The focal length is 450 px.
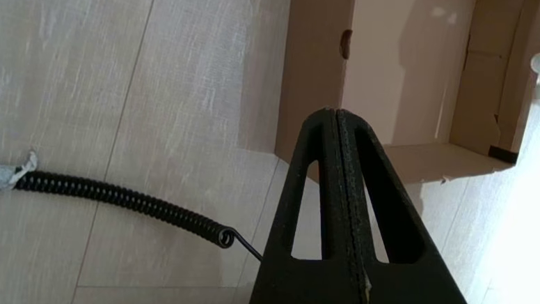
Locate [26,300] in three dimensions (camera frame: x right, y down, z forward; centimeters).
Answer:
(-25.8, 15.7, 49.4)

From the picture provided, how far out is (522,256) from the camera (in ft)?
3.157

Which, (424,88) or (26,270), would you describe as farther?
(424,88)

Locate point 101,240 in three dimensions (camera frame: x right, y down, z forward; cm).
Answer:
(-18.5, 9.7, 51.2)

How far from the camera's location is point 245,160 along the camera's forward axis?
1.857 feet

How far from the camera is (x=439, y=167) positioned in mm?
600

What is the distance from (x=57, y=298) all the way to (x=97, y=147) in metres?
0.177

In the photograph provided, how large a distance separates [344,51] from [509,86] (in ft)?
1.047

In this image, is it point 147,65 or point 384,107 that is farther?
point 384,107

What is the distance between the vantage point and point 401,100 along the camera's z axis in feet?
2.134

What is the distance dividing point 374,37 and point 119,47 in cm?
32.3

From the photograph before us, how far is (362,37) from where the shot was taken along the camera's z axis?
0.583 metres

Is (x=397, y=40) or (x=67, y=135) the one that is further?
(x=397, y=40)

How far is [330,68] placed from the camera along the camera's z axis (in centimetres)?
45.7

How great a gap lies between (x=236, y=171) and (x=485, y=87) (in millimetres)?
388

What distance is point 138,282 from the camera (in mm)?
550

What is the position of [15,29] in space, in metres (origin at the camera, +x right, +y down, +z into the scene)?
(-0.227, -0.110, 0.414)

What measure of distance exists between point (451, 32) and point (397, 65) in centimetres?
11.1

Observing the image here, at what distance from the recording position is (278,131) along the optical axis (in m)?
0.570

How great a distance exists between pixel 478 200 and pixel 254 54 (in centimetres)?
54.4

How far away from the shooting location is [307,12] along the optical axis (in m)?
0.493
